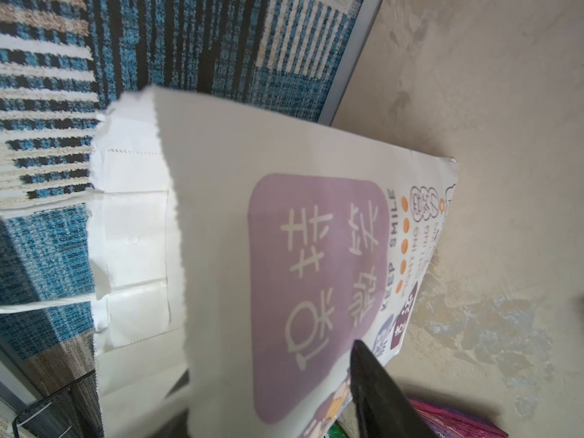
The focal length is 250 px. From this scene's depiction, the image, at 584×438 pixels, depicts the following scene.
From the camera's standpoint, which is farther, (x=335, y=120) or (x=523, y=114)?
(x=335, y=120)

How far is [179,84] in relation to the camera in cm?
22.6

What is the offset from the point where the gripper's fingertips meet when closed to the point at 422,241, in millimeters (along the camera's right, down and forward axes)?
(91, -36, 74)

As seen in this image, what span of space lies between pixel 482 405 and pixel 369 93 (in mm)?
343

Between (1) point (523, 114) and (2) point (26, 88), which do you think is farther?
(1) point (523, 114)

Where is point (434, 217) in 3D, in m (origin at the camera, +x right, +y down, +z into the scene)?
(0.105, -0.001, 0.185)

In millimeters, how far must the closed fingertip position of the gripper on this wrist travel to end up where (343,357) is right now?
26

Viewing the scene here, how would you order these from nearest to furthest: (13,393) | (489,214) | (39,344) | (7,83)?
(7,83), (489,214), (13,393), (39,344)

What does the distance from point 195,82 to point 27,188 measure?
0.167 metres

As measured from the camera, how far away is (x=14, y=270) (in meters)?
0.232

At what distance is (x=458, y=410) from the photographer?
288mm

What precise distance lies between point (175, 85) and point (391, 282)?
0.237 metres

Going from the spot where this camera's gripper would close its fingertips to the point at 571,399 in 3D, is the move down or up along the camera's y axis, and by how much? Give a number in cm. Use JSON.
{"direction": "down", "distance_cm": 9.5}

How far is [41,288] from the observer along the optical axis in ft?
0.860

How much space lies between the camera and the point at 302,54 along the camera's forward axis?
28.7cm

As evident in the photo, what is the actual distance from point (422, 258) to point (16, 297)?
392mm

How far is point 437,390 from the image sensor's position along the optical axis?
30.4cm

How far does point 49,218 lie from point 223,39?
22.7 cm

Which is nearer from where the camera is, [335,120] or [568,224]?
[568,224]

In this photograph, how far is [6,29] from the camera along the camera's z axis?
0.470ft

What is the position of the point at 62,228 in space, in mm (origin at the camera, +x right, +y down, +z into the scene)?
(-230, 9, 239)

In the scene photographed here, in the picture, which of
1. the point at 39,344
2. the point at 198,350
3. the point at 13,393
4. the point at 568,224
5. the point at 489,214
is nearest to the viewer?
the point at 198,350

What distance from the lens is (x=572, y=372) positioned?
21.5 cm

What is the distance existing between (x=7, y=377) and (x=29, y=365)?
94 mm

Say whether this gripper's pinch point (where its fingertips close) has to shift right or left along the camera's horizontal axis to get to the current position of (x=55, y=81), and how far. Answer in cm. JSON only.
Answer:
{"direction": "left", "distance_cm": 16.7}

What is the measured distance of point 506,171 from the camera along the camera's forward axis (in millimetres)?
216

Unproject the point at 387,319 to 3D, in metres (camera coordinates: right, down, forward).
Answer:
(0.055, 0.055, 0.145)
